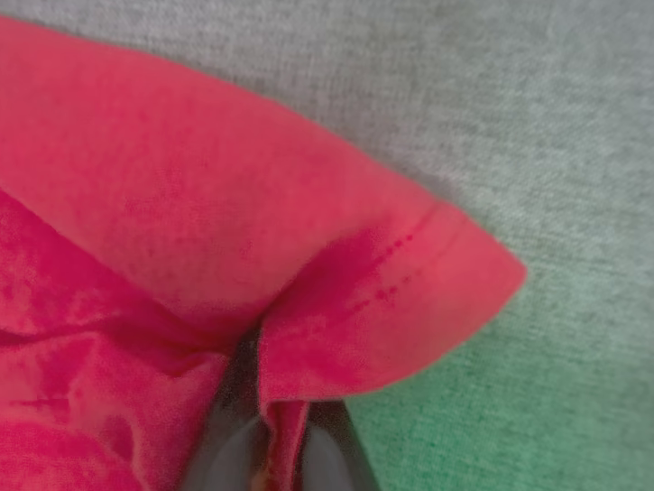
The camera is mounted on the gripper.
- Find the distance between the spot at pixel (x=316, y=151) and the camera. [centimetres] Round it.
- Close to 8cm.
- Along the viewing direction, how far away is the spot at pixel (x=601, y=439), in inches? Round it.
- Around 4in.
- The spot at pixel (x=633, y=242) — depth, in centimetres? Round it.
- Looks like 9cm.
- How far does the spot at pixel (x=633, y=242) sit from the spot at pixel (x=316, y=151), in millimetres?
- I'd say 63mm.
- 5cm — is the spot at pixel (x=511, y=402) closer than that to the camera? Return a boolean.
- False
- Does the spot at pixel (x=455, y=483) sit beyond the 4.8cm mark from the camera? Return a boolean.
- True
